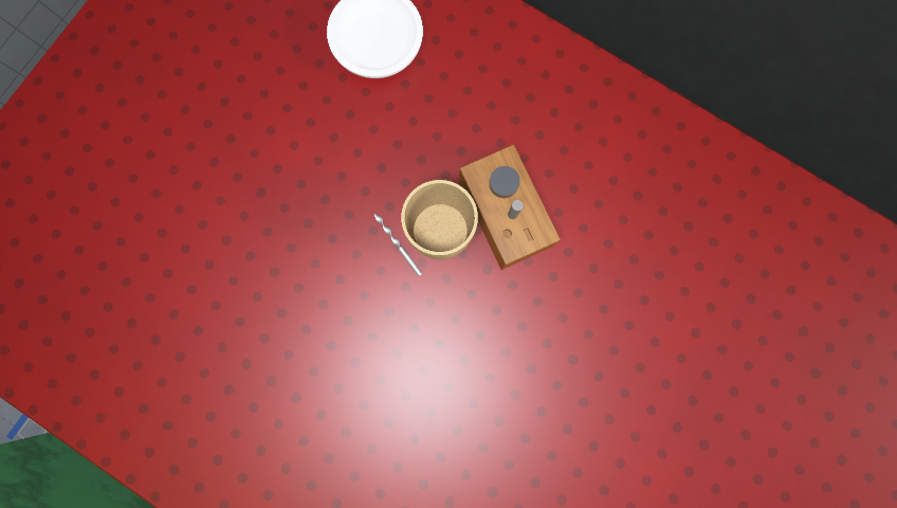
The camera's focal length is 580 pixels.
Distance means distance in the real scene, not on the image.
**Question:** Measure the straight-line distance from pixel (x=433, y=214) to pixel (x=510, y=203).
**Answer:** 6.4 centimetres

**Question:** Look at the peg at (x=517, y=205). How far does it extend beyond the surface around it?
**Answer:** 3.0 centimetres

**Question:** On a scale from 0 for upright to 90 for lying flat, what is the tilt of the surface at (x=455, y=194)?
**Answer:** 3 deg

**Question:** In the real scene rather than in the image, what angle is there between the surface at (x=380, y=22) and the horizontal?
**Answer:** 0 deg

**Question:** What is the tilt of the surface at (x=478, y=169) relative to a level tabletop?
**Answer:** 0 deg

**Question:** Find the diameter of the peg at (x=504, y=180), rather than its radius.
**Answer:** 2.3 centimetres

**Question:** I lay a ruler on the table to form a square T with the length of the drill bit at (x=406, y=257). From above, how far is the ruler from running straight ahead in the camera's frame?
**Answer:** 53 deg

